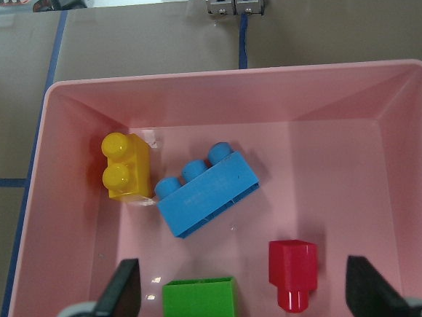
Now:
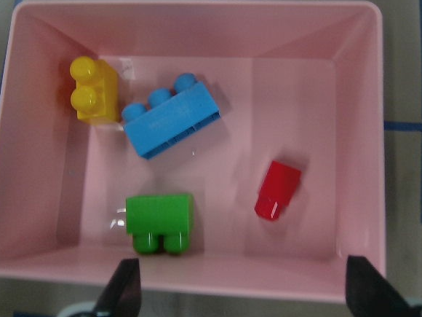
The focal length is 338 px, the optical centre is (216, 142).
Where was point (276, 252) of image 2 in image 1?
out of view
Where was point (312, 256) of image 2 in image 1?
out of view
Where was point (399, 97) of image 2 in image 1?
out of view
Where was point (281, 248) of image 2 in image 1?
out of view
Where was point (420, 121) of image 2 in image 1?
out of view
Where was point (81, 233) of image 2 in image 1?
out of view
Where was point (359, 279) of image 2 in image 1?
on the gripper
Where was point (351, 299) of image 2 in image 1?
on the gripper
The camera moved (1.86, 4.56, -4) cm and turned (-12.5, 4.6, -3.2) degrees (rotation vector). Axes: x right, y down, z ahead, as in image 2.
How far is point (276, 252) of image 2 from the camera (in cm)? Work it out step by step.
In image 1: out of view, so can't triangulate
Estimated depth ≈ 37.8 cm
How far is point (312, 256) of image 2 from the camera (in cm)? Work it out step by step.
In image 1: out of view, so can't triangulate
Estimated depth ≈ 37.6 cm
